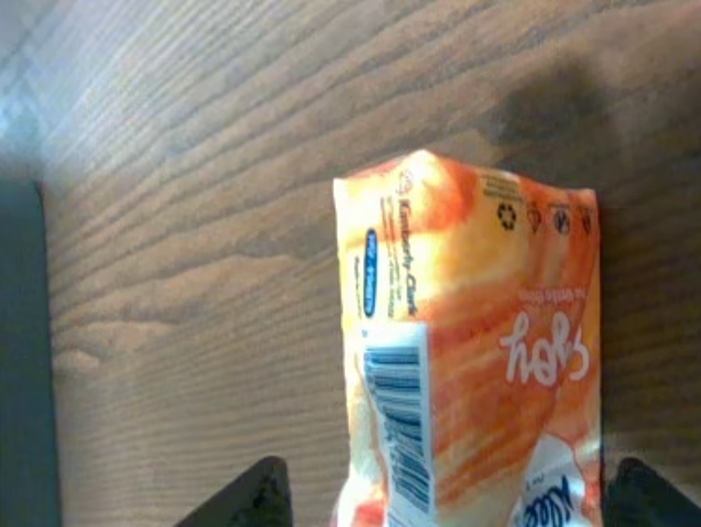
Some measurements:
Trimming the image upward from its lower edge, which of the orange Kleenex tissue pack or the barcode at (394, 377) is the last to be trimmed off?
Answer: The orange Kleenex tissue pack
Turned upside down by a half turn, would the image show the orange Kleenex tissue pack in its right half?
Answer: No
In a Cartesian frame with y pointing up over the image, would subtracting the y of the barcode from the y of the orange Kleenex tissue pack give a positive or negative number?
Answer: Positive
